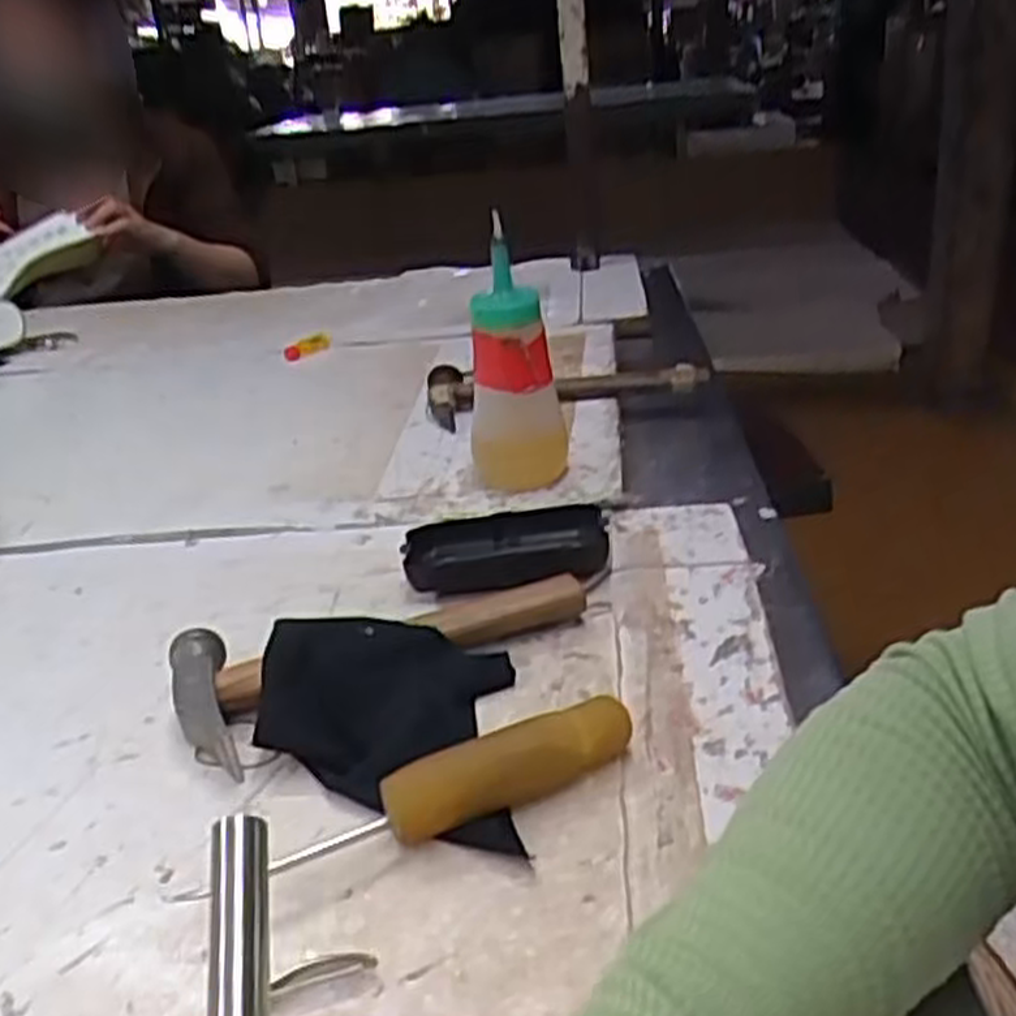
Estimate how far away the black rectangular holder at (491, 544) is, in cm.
56.7
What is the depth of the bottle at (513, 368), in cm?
65.9
